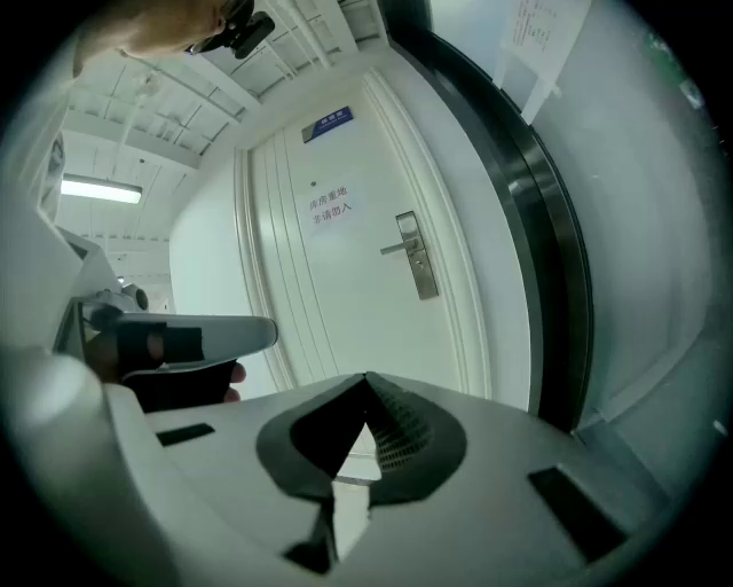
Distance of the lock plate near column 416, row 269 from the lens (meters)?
0.613 m
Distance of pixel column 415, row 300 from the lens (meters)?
0.629 m
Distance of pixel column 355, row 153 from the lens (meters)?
0.666 m
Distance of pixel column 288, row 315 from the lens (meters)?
0.823 m
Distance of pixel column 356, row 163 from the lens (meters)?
0.667 m
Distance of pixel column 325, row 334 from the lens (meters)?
0.759 m
